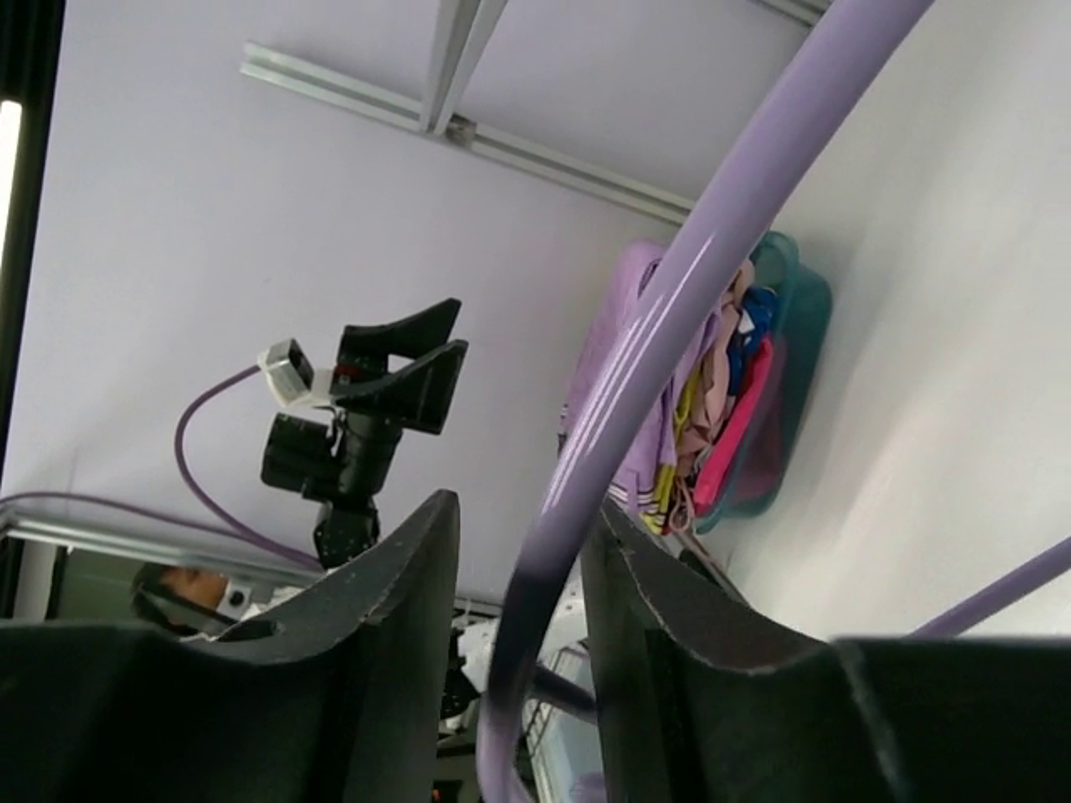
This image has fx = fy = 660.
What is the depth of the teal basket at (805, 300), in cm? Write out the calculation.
Real span ≈ 31.1 cm
Edges: (742, 517), (798, 254)
Span in the image = √((798 - 742)² + (517 - 254)²) = 269 px
Distance = focal length × real span / span in the image = 660 × 31.1 / 269 = 76.3 cm
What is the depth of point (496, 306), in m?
0.96
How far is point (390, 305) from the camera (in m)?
0.94
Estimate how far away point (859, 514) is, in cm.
63.5
